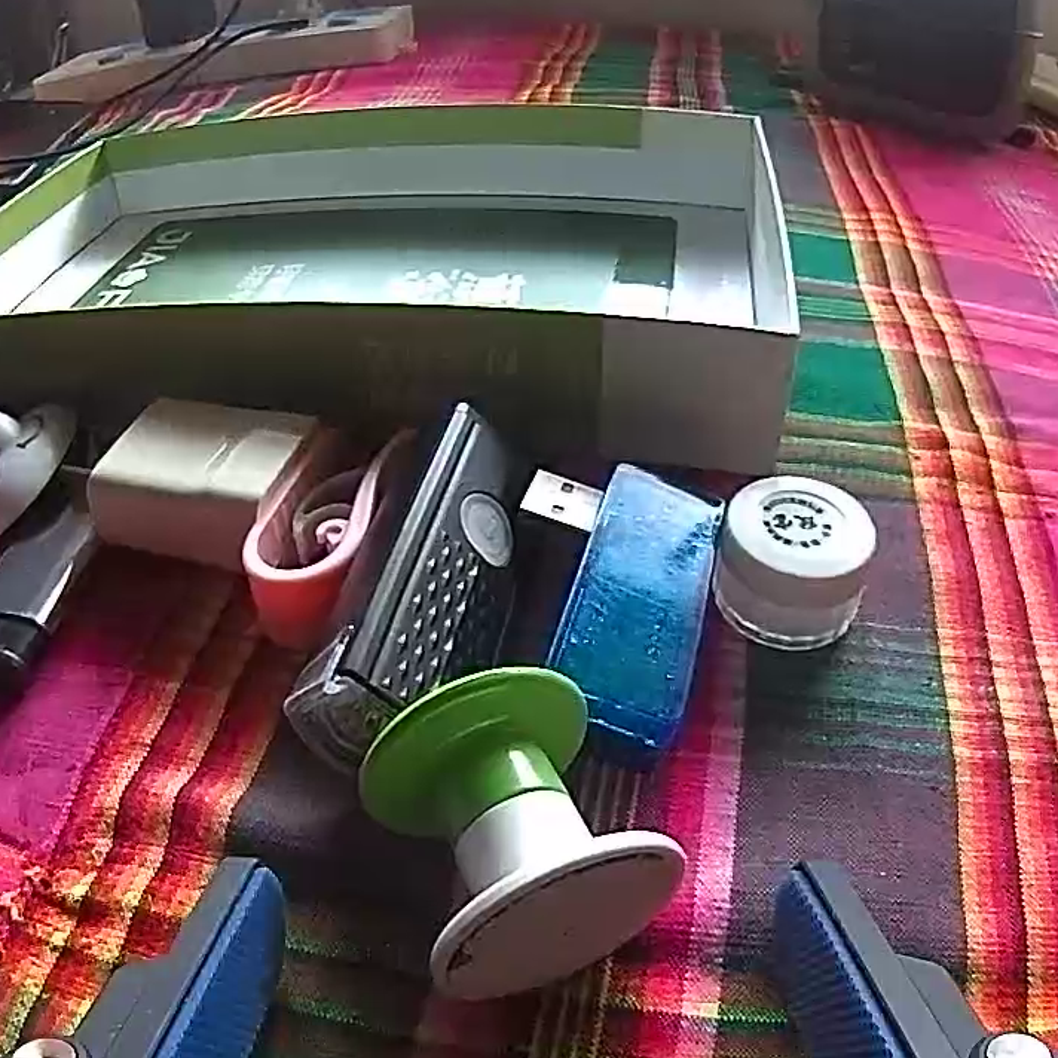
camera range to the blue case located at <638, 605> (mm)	146
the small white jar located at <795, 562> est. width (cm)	2.6
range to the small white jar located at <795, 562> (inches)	5.7
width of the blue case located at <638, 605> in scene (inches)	0.9
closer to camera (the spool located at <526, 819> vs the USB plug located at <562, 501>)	spool
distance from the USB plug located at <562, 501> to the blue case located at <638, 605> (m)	0.026
